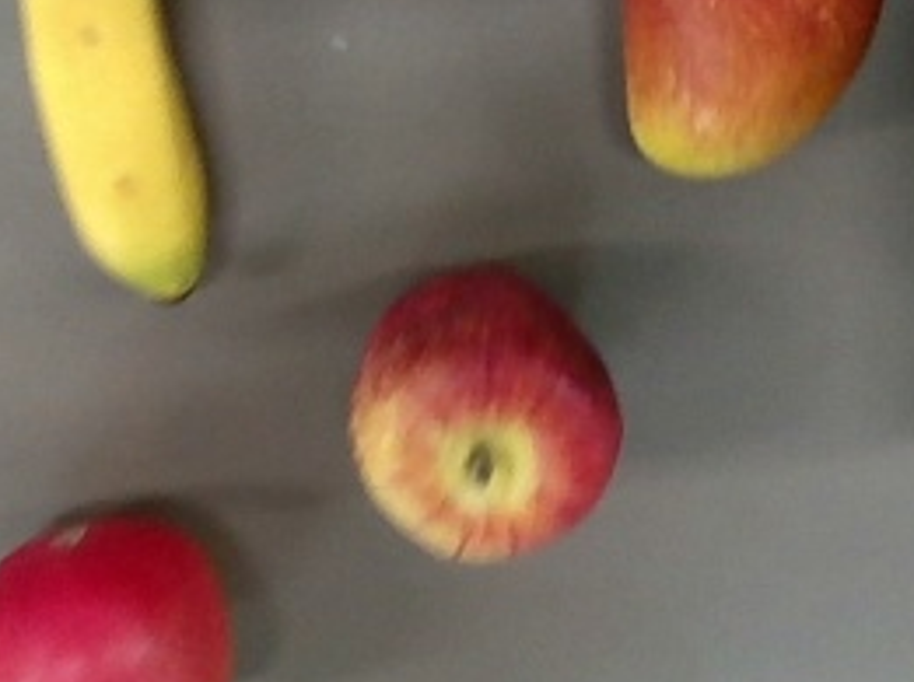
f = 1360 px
> Which direction, right or left as seen in the image, should the round red crowned fruit at (99,638) be nudged to get it farther from the apple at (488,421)?
Left
> Counting the round red crowned fruit at (99,638) and the apple, how many lie further right in the image than the apple: one or none?
None
